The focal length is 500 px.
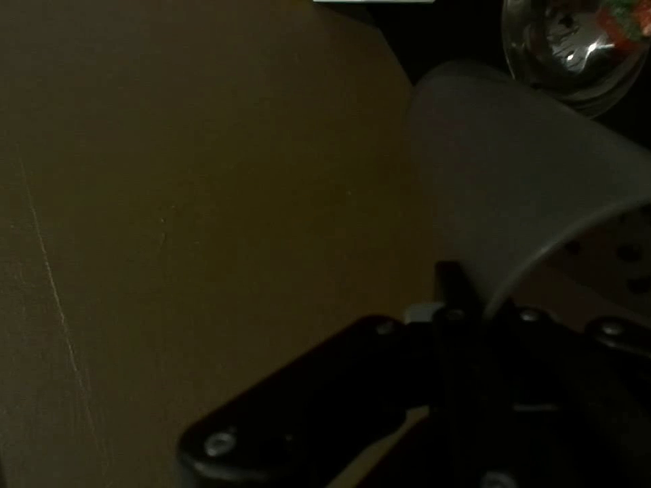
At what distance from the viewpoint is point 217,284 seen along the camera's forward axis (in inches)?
18.66

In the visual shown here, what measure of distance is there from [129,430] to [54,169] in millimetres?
247

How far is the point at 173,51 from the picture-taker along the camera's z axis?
57.1 centimetres

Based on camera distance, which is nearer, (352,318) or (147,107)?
(352,318)

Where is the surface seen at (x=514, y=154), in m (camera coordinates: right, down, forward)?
(0.058, -0.027, 0.148)

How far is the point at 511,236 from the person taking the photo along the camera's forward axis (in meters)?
0.13

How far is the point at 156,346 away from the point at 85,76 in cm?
29.0

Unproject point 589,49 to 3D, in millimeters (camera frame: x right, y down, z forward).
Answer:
(176, -130, 318)

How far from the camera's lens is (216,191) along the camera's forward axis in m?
0.51

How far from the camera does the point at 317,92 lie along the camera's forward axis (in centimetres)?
58.7

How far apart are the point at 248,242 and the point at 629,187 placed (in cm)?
40.8

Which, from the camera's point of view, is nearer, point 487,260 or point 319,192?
point 487,260

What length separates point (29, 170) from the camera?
18.82 inches

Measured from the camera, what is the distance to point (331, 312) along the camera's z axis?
1.600 feet

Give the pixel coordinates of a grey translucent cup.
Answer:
(529, 156)

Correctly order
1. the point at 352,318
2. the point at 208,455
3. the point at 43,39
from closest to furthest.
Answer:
the point at 208,455 < the point at 352,318 < the point at 43,39

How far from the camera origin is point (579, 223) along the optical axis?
0.12 m

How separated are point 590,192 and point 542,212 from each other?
13mm
